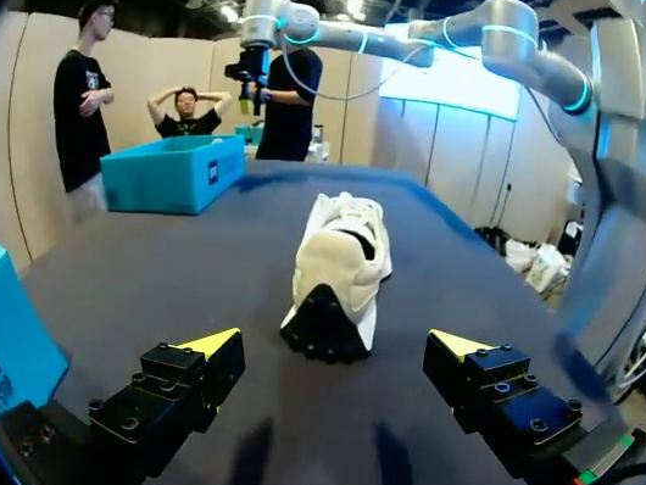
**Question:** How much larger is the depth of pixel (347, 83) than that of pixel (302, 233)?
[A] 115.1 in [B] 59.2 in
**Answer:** B

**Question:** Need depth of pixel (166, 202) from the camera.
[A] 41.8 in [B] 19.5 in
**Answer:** B

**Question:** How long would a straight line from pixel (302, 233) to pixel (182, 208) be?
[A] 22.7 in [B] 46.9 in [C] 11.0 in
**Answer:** C

